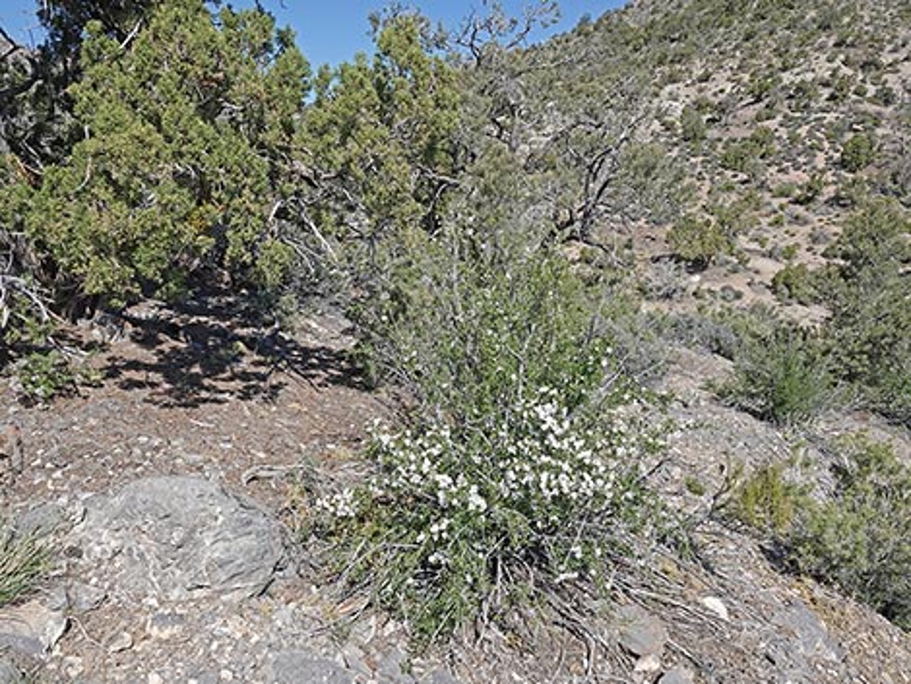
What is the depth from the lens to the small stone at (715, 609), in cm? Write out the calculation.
Opposite edges: (701, 599), (729, 619)
Real span across the view ≈ 18.7 cm
Span in pixels = √((729 - 701)² + (619 - 599)²) = 34 px
Focal length ≈ 710 px
Distance from the camera = focal length · real span / span in pixels = 710 · 18.7 / 34 = 390.5 cm
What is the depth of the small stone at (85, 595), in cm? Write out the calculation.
Opposite edges: (67, 596), (106, 596)
Real span across the view ≈ 17.3 cm
Span in pixels = 106 - 67 = 39 px
Distance from the camera = focal length · real span / span in pixels = 710 · 17.3 / 39 = 314.9 cm
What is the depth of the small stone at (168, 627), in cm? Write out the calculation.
Opposite edges: (145, 626), (186, 625)
Real span across the view ≈ 17.7 cm
Span in pixels = √((186 - 145)² + (626 - 625)²) = 41 px
Distance from the camera = focal length · real span / span in pixels = 710 · 17.7 / 41 = 306.5 cm
